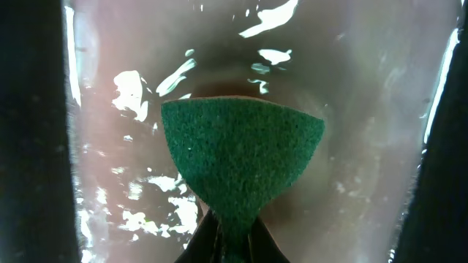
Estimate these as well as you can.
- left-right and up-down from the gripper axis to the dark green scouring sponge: Right by 0.4 cm, up by 3.7 cm
